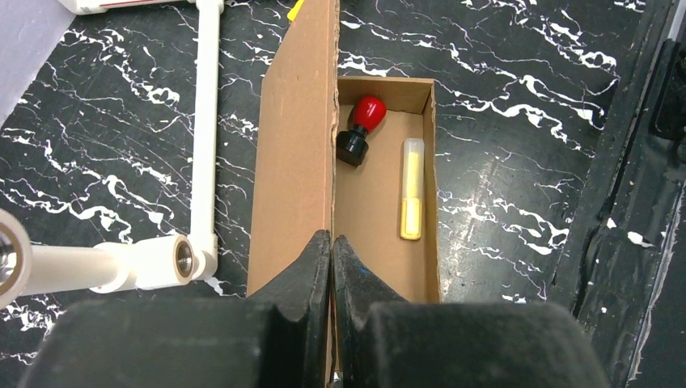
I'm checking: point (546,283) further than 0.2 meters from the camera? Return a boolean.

True

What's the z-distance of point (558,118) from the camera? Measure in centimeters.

About 42.4 centimeters.

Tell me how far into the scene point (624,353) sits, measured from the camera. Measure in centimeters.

36.8 centimeters.

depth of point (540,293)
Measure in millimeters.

Looks like 384 millimeters.

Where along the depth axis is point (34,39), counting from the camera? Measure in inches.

About 17.9 inches.

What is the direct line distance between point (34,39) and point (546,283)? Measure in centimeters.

roughly 70.3 centimeters

